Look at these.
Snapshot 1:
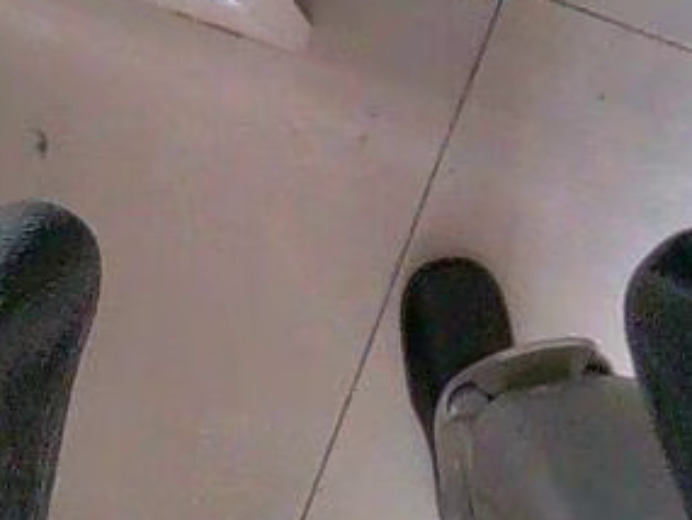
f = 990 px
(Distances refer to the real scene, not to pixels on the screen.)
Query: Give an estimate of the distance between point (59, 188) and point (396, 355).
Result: 24.7 centimeters
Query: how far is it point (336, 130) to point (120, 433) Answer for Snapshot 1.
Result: 24.9 centimeters
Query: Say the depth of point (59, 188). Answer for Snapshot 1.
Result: 64.3 centimeters
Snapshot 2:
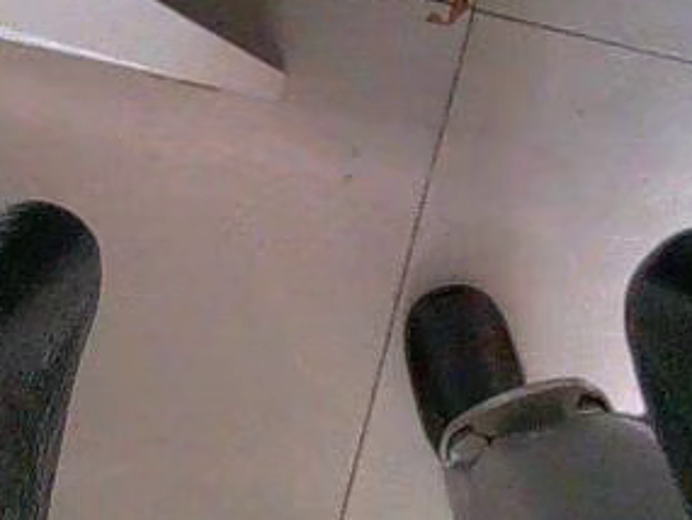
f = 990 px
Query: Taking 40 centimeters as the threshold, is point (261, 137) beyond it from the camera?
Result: yep
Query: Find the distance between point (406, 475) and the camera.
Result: 66.1 centimeters
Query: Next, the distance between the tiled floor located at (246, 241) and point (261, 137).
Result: 6.9 centimeters
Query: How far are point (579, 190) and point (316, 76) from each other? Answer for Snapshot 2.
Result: 18.1 centimeters
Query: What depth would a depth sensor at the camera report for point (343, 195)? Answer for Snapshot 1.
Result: 63.7 centimeters
